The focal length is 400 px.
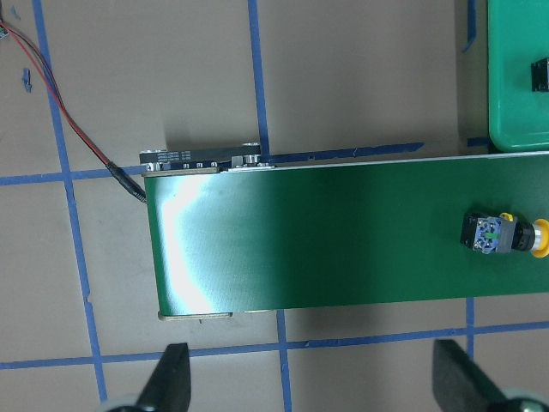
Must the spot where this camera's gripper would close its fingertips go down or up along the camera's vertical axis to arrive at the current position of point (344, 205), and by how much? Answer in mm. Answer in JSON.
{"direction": "up", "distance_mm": 60}

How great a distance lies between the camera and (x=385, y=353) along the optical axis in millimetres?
516

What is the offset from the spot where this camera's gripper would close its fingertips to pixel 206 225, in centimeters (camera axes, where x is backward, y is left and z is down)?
(-25.3, 8.6, -3.9)

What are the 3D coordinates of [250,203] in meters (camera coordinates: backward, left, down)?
(-0.409, 0.027, -0.004)

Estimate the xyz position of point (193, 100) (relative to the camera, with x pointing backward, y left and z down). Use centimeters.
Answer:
(-46.2, 9.7, -12.4)

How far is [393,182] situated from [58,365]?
0.479 metres

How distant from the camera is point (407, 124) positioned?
0.467 metres

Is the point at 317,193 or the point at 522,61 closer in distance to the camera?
the point at 317,193

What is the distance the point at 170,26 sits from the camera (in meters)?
0.448

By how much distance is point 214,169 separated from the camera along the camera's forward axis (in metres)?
0.404

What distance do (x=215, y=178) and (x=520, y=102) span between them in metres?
0.361

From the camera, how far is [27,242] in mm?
489

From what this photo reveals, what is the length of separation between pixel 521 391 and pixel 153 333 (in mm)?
490

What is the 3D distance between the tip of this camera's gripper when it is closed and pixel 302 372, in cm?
39.3

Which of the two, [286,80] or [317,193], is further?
[286,80]

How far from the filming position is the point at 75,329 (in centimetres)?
50.9

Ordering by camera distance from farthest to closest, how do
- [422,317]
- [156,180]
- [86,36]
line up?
[422,317]
[86,36]
[156,180]

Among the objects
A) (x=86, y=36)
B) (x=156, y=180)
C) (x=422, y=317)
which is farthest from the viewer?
(x=422, y=317)

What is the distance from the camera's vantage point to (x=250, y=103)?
462mm

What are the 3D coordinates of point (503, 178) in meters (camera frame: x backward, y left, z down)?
(-0.405, -0.232, -0.029)

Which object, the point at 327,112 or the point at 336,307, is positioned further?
the point at 336,307

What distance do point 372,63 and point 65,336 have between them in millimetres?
507

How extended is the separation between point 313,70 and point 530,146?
265mm

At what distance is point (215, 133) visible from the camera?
468 millimetres

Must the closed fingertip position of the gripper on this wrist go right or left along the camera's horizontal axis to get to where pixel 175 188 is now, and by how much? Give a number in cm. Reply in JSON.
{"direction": "left", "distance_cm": 11.6}

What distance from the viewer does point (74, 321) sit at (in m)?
0.508

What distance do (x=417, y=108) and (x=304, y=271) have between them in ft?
0.759
